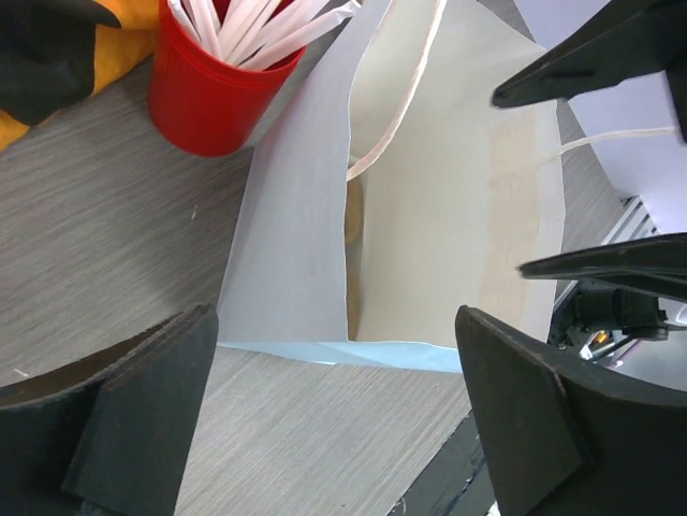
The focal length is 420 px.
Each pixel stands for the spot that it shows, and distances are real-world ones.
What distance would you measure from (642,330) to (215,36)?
0.603 m

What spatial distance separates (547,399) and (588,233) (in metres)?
0.734

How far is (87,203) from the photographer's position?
0.367m

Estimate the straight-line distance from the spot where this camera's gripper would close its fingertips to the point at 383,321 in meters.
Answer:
0.234

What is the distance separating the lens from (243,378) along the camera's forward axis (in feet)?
1.329

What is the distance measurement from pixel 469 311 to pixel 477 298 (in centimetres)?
15.3

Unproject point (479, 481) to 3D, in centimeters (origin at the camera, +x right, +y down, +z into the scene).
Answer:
(16.5, 27.0, 51.2)

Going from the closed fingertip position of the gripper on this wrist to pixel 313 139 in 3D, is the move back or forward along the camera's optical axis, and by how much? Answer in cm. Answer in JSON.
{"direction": "forward", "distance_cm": 7.8}

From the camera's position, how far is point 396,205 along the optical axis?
39.6 cm

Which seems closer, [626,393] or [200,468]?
[626,393]

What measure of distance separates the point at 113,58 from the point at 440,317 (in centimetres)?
34.9

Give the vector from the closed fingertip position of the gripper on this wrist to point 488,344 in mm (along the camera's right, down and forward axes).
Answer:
(44, 5, -32)

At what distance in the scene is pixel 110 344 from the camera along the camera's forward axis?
0.357m

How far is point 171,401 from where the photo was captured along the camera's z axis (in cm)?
10.9

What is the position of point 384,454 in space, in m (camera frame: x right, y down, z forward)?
(0.044, 0.213, 0.462)

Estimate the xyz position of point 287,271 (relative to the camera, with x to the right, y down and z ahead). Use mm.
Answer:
(-31, 6, 230)

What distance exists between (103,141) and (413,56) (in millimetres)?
285

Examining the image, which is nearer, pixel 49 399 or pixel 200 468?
pixel 49 399

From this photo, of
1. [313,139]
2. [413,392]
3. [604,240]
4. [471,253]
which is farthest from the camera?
[604,240]

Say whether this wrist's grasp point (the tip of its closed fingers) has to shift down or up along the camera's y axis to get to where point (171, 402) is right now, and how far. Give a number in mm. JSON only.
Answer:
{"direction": "down", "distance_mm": 19}

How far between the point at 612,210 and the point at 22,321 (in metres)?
0.868

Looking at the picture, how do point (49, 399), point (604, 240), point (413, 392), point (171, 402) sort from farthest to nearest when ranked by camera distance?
point (604, 240) > point (413, 392) > point (171, 402) > point (49, 399)

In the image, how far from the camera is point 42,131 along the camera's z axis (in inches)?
14.16

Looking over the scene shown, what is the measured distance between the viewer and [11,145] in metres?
0.347

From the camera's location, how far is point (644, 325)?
53.6 centimetres

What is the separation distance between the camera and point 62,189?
1.181 ft

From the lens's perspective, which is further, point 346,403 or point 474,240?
point 346,403
